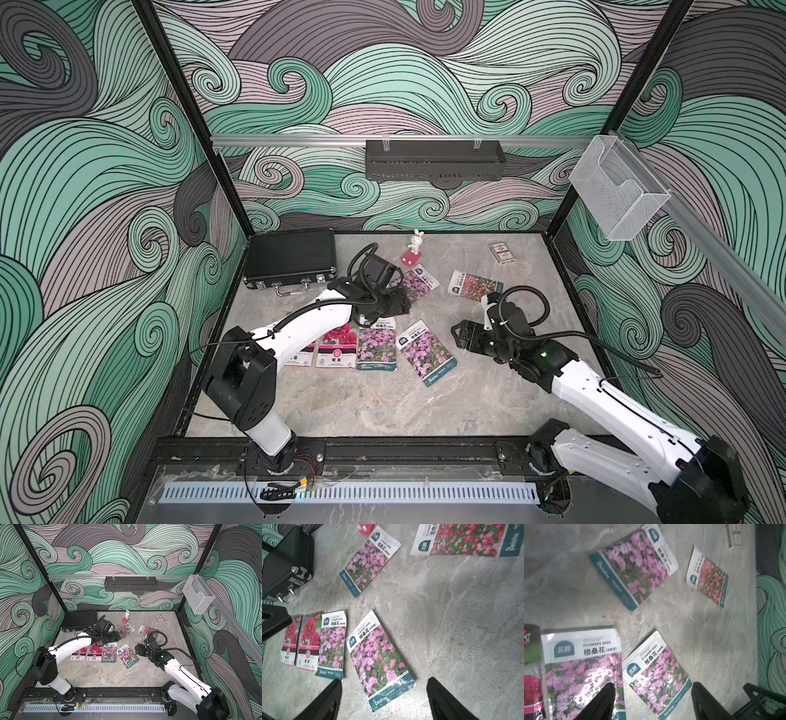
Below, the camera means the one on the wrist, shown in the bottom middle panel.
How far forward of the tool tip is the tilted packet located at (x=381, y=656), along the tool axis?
11.9 centimetres

